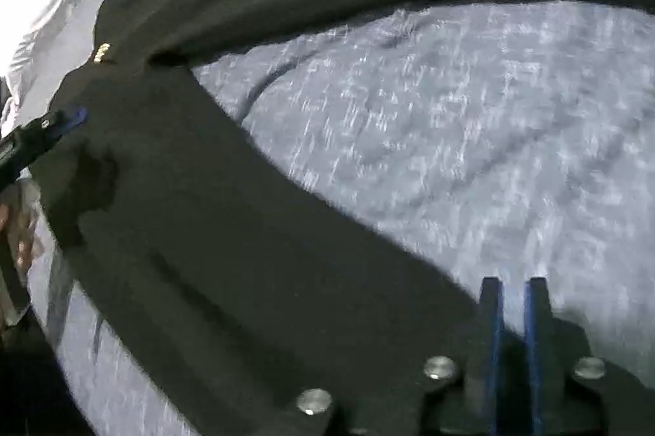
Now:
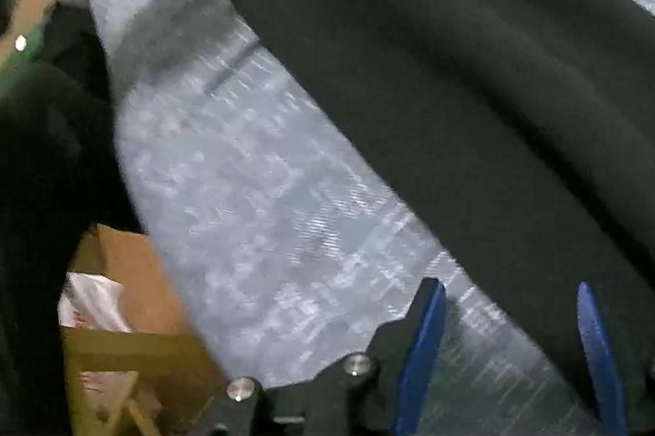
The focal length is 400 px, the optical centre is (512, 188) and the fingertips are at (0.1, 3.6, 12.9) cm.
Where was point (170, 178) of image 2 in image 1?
[105, 401]
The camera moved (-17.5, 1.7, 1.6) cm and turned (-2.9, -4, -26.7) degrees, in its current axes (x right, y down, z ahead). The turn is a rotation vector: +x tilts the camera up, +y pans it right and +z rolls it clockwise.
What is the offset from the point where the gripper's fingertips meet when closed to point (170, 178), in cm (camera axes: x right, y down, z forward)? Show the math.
Same point in image 1: (105, 401)
Lens distortion: too large to triangulate
Depth by eye ≈ 15.7 cm
Right of the camera ≈ -18.5 cm
Down from the camera ≈ -0.6 cm
Offset = (right, down, depth) − fingertips = (-18.5, -0.6, 15.7) − (0.1, 3.6, 12.9) = (-18.6, -4.2, 2.8) cm
Between the fingers? no
